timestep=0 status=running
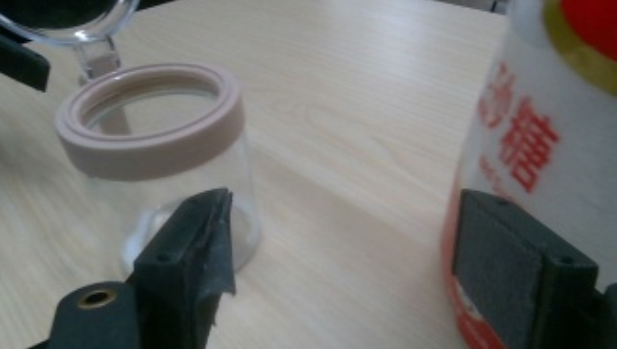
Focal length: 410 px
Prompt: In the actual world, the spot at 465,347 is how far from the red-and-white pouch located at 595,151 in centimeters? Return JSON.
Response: {"result_cm": 10.9}

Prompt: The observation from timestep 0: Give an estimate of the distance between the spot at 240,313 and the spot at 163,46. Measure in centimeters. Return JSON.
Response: {"result_cm": 37.6}

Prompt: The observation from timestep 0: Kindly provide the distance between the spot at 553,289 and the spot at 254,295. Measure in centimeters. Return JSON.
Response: {"result_cm": 16.4}

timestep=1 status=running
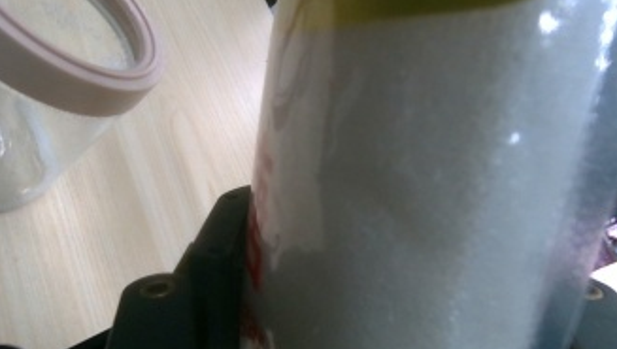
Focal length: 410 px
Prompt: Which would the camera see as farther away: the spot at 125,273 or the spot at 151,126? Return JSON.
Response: {"result": "spot at 151,126"}

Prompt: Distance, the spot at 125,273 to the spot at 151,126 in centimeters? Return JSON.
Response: {"result_cm": 11.6}

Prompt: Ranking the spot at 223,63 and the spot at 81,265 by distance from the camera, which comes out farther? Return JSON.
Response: {"result": "spot at 223,63"}

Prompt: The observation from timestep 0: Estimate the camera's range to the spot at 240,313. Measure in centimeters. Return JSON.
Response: {"result_cm": 20.1}

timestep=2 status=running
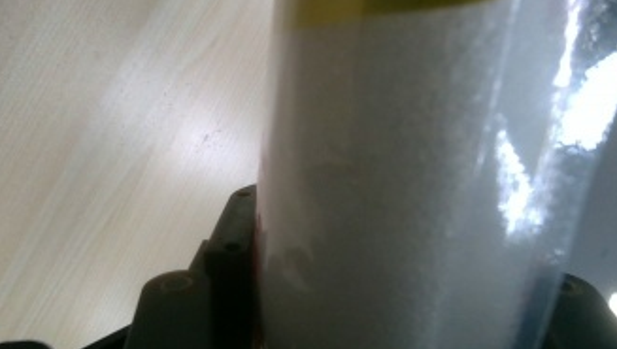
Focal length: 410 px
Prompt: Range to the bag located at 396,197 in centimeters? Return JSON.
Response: {"result_cm": 5.4}

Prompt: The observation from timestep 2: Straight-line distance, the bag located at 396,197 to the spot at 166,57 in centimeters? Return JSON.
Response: {"result_cm": 22.1}

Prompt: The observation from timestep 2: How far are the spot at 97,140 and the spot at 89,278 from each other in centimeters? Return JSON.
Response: {"result_cm": 10.2}

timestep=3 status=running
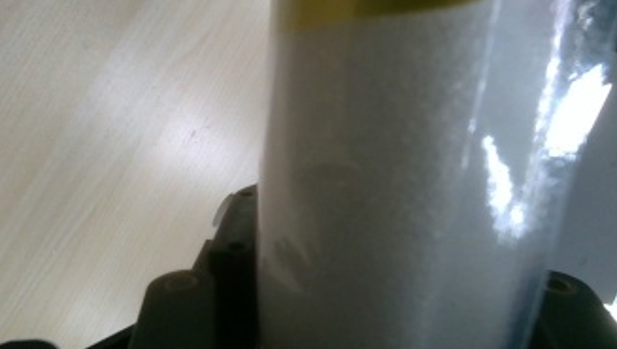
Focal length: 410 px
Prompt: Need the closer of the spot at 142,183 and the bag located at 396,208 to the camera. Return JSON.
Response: {"result": "bag located at 396,208"}

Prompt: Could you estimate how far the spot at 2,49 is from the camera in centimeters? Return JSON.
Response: {"result_cm": 15.4}

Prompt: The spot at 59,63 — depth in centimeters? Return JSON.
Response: {"result_cm": 18.1}

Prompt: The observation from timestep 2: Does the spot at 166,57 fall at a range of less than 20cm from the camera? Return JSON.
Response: {"result": false}

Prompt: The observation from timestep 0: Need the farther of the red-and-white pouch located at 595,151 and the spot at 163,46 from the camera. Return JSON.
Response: {"result": "spot at 163,46"}

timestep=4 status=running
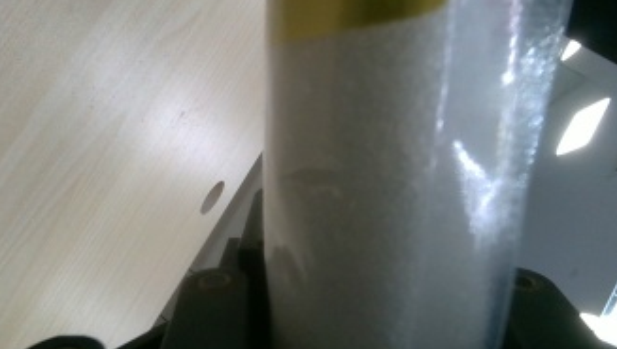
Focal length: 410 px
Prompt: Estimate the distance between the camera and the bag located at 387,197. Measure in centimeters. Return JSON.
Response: {"result_cm": 5.6}

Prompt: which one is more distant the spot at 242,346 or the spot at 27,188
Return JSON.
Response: {"result": "spot at 27,188"}

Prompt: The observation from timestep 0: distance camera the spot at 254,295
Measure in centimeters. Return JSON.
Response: {"result_cm": 20.9}

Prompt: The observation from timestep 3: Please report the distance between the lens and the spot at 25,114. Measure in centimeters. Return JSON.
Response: {"result_cm": 17.6}

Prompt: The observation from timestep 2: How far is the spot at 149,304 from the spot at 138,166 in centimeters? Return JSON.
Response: {"result_cm": 20.9}

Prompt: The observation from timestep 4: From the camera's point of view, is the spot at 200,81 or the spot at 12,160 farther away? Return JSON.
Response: {"result": "spot at 200,81"}

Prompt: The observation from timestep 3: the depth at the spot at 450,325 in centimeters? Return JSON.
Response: {"result_cm": 6.1}

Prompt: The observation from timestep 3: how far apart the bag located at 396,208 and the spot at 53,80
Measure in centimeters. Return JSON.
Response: {"result_cm": 18.4}

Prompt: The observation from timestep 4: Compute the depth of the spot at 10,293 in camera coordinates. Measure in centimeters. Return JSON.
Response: {"result_cm": 23.8}

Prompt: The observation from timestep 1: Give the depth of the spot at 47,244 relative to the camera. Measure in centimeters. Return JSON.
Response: {"result_cm": 18.4}

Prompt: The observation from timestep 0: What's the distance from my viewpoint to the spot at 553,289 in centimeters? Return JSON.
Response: {"result_cm": 6.6}

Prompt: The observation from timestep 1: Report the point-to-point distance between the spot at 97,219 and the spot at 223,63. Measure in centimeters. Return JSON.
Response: {"result_cm": 26.2}

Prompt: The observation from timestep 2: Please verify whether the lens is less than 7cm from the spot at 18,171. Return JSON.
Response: {"result": false}

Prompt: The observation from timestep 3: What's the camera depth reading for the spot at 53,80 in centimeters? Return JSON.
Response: {"result_cm": 18.2}

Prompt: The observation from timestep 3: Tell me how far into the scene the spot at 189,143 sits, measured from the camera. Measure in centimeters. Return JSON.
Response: {"result_cm": 31.6}

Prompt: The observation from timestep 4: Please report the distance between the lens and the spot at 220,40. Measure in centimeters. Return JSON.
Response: {"result_cm": 30.9}

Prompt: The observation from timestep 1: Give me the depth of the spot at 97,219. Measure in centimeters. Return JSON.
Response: {"result_cm": 21.2}

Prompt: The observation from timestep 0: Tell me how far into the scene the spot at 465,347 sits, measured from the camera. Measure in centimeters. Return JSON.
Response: {"result_cm": 17.9}

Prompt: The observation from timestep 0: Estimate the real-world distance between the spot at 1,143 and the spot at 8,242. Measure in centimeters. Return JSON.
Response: {"result_cm": 13.2}

